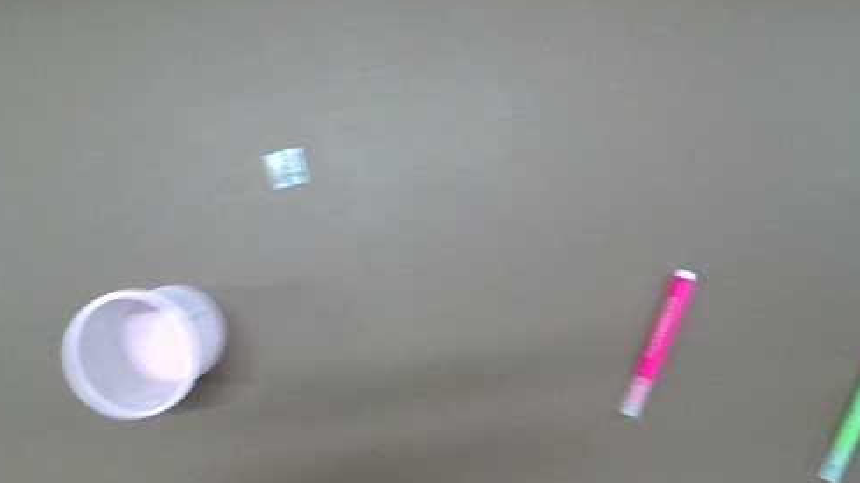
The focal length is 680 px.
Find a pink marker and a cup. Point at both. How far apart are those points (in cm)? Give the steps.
Pink marker: pixel (683, 283), depth ≈ 57.5 cm
Cup: pixel (139, 345), depth ≈ 56.0 cm
Gap across the image ≈ 45.7 cm
Depth gap = 57.5 - 56.0 = 1.5 cm
Straight-line distance = √(gap across the image² + depth gap²) = √(45.7² + 1.5²) = 45.7 cm
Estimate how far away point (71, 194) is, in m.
0.55
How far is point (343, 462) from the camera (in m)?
0.59
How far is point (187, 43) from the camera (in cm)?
53.7
